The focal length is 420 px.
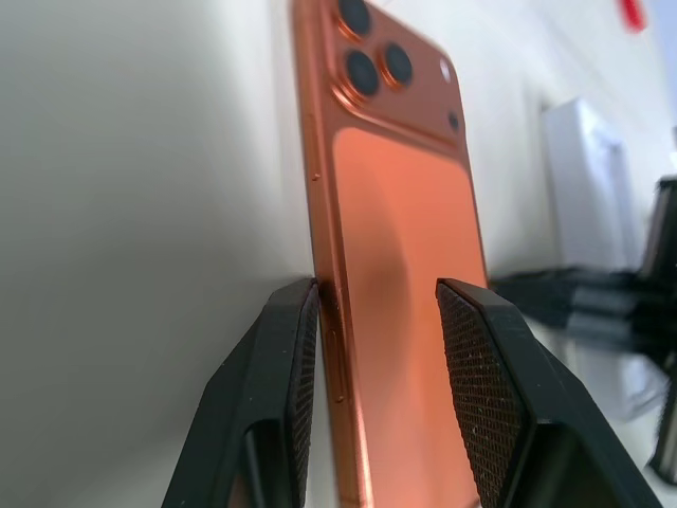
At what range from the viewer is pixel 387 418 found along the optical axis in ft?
0.34

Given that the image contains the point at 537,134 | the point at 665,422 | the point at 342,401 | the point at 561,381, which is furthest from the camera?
the point at 537,134

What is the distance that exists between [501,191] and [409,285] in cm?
9.8

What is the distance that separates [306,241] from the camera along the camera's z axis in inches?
4.23

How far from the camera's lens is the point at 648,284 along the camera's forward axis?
0.535 feet

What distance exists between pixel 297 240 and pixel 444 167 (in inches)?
2.57

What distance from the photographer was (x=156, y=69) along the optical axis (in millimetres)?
89

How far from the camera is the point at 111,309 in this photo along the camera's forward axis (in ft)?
0.25

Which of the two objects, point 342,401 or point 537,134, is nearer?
point 342,401

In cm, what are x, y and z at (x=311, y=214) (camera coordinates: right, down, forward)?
(-0.7, -1.1, 10.8)

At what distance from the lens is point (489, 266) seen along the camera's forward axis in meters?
0.17

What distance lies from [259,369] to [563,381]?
0.158 feet

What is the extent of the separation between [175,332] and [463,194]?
11.1 centimetres

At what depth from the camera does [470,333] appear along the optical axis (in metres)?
0.08

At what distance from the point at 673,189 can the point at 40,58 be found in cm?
21.2

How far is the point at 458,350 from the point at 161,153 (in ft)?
0.26

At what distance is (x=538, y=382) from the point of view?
0.06 meters

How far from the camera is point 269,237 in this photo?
0.10 meters

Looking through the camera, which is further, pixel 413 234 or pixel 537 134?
pixel 537 134

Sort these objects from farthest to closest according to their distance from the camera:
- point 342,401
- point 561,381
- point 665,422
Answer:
point 665,422 → point 342,401 → point 561,381

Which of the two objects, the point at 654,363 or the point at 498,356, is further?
the point at 654,363

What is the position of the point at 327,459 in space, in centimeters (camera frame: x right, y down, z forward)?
(-0.3, 4.8, 9.7)

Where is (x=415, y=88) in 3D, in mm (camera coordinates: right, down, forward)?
(25, -55, 136)
